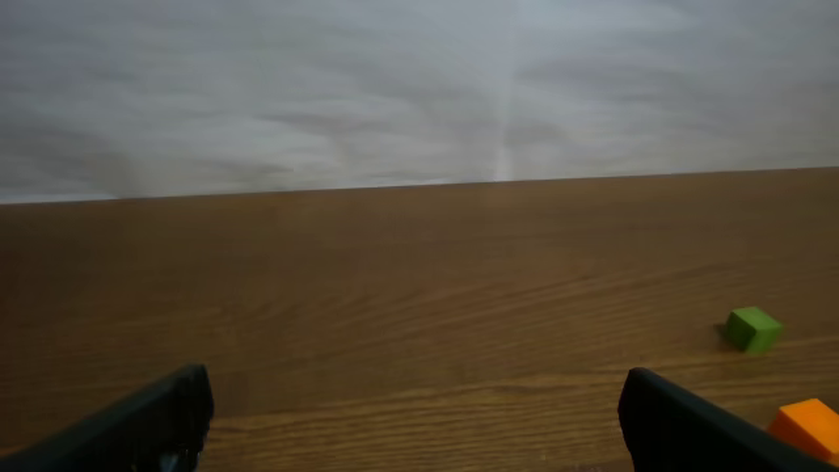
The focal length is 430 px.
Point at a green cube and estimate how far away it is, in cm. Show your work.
Position in the image: (753, 328)
Edges: (739, 348), (763, 312)
Size in pixels = sqrt((763 - 739)^2 + (348 - 312)^2) = 43 px
Real size ≈ 3.7 cm
Depth = focal length * real size / size in pixels = 430 * 3.7 / 43 = 37.0 cm
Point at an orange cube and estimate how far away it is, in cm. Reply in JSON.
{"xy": [805, 425], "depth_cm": 20.6}
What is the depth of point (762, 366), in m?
0.345
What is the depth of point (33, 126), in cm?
52.7
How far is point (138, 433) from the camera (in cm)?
7.6
